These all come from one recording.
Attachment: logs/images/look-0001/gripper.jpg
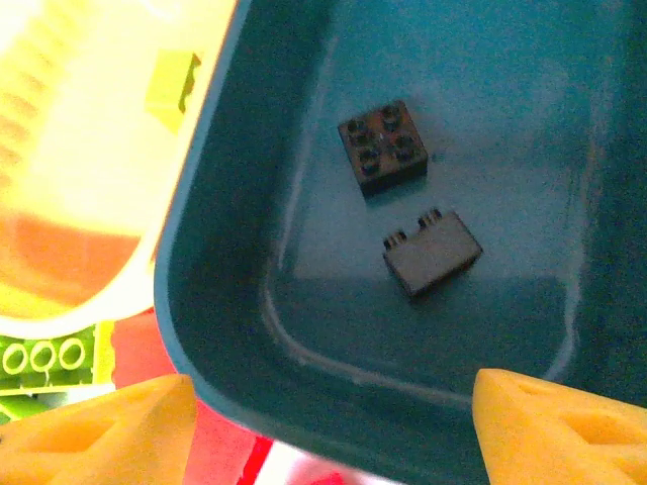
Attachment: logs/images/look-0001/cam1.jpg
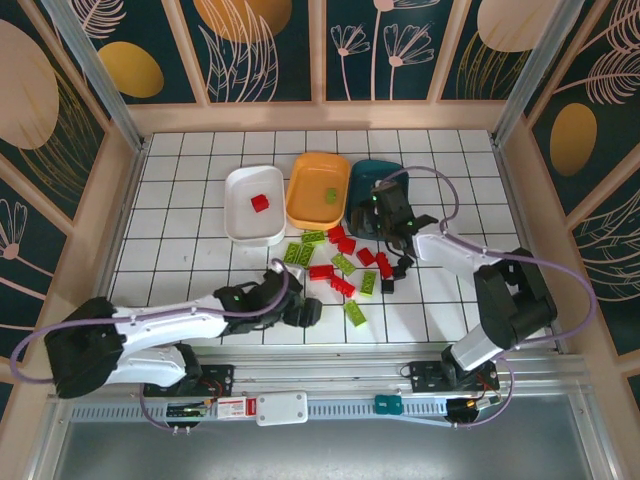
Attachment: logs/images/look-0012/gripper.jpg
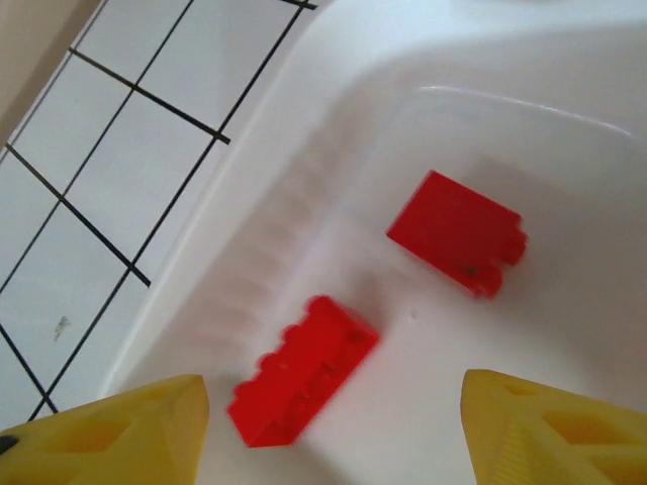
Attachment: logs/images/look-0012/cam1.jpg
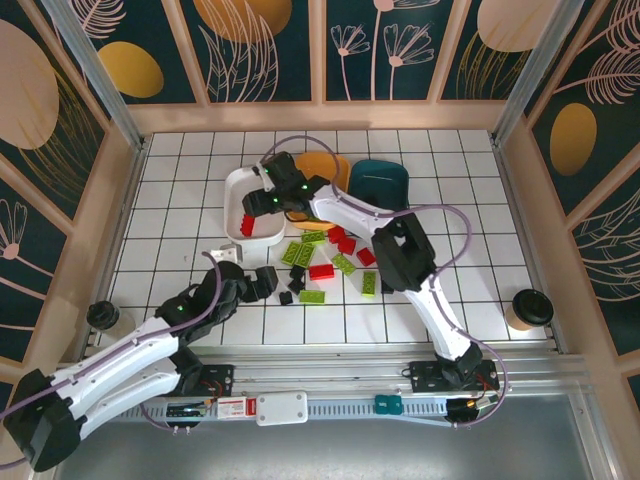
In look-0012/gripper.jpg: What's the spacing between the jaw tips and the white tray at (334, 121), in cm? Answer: 13.6 centimetres
